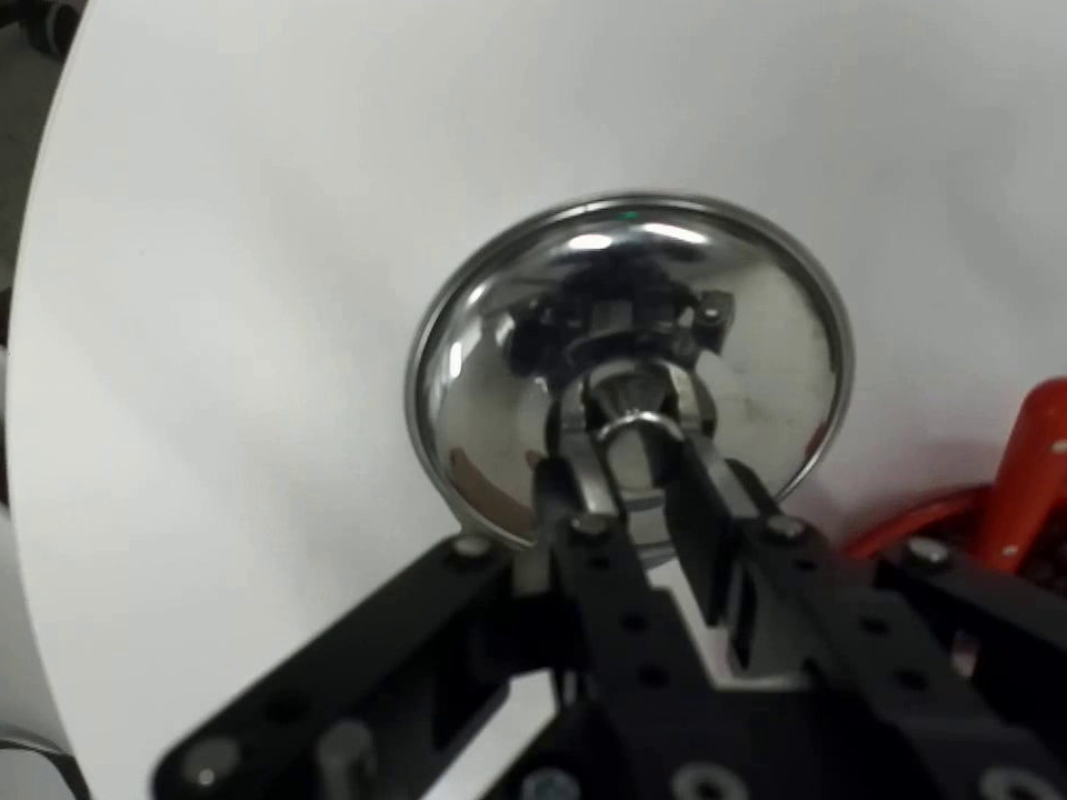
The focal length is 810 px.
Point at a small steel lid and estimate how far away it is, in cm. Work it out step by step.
Location: (665, 270)
Endpoints: (406, 401), (845, 316)
Size in the image = √((845 - 406)² + (401 - 316)²) = 447 px
Physical size ≈ 10.4 cm
Distance = focal length · physical size / size in the image = 810 · 10.4 / 447 = 18.8 cm
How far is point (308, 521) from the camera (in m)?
0.340
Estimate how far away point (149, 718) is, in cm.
38.6
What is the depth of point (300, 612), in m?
0.356
